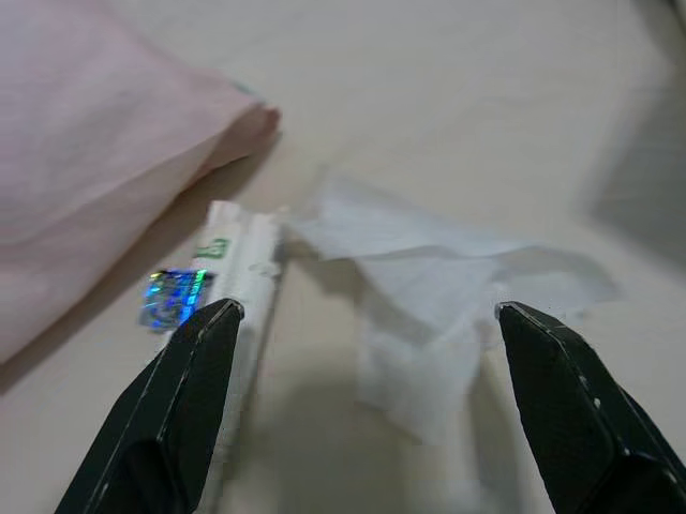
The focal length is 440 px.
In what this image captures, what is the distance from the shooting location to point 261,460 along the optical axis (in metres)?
0.122

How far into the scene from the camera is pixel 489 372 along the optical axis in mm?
128

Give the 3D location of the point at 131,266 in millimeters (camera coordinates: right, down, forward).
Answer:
(-82, 4, 166)

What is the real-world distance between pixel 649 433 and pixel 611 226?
11.3 centimetres

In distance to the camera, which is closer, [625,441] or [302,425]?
[625,441]

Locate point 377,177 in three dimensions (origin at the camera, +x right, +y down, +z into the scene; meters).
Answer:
(0.013, -0.033, 0.185)

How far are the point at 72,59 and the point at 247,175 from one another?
7.4cm

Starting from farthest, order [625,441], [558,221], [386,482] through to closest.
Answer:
[558,221] > [386,482] > [625,441]

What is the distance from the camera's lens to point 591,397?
0.071 meters

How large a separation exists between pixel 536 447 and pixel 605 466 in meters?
0.021

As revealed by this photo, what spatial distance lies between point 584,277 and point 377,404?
0.078 metres

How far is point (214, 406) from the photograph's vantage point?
3.48 inches

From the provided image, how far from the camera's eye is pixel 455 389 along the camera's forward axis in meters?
0.123

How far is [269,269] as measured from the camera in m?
0.153

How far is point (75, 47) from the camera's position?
140 mm

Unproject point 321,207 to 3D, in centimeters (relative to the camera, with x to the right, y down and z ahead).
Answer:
(-0.9, -1.8, 16.3)

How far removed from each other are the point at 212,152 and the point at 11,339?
9.0cm

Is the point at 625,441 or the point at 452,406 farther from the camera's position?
the point at 452,406

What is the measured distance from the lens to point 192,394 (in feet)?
0.251

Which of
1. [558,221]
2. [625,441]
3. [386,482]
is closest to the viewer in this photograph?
[625,441]

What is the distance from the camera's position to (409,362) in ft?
0.424

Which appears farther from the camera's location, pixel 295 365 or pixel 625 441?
pixel 295 365

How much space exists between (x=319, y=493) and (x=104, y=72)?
0.146 meters
